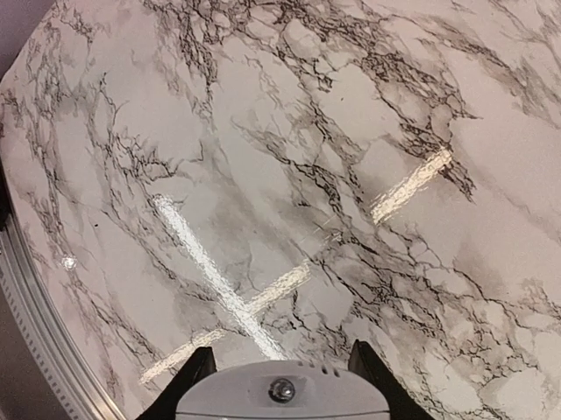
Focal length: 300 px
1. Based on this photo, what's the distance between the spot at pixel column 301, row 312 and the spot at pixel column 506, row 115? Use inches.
roughly 8.0 inches
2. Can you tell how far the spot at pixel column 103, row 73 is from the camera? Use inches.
roughly 10.0 inches
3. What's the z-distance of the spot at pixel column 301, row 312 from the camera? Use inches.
roughly 7.8 inches
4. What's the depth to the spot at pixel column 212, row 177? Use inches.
roughly 8.6 inches
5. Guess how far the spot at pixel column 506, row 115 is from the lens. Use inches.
roughly 6.3 inches
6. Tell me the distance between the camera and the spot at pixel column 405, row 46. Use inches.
roughly 7.1 inches
